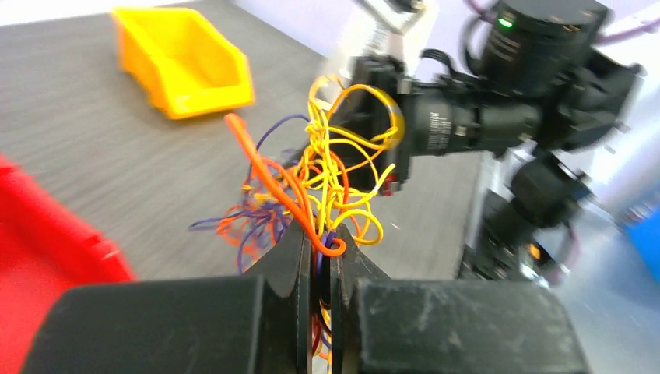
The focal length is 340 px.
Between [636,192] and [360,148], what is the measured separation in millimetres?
703

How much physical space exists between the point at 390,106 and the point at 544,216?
12.55 inches

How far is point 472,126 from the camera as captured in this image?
9.95 inches

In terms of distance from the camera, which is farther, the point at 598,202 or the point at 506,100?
the point at 598,202

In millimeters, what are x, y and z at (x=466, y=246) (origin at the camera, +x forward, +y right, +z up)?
(482, 196, -84)

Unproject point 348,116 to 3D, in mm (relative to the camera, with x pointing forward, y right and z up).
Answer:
(249, 14, 53)

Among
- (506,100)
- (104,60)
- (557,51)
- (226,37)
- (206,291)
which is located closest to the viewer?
(206,291)

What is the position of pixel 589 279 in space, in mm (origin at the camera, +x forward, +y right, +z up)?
(525, 410, -144)

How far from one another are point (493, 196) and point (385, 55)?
0.418 meters

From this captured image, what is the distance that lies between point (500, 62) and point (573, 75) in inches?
2.54

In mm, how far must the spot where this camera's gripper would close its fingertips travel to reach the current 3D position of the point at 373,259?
272

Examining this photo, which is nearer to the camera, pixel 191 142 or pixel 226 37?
pixel 191 142

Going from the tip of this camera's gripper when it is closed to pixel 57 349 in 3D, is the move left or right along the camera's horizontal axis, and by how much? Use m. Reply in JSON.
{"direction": "left", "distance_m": 0.021}

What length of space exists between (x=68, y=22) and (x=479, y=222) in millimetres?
715

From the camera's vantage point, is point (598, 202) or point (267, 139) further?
point (598, 202)

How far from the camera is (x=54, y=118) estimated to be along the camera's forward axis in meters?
0.386

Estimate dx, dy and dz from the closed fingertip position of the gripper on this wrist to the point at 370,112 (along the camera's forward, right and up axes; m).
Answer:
(0.095, 0.032, 0.073)

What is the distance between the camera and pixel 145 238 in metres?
0.325

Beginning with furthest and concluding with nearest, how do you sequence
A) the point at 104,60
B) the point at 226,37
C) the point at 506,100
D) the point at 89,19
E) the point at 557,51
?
the point at 226,37, the point at 89,19, the point at 104,60, the point at 506,100, the point at 557,51

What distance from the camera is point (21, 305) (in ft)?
0.835

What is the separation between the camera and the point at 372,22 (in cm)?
53.6

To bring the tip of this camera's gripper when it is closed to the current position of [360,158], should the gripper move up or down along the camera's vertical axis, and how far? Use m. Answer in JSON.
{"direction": "up", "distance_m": 0.041}

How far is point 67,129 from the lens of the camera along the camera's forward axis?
381 millimetres

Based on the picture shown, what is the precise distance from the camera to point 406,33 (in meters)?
0.227

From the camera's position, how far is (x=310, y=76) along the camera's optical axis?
2.203 feet

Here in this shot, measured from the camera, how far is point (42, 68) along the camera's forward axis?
0.432m

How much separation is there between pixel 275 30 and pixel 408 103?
642 mm
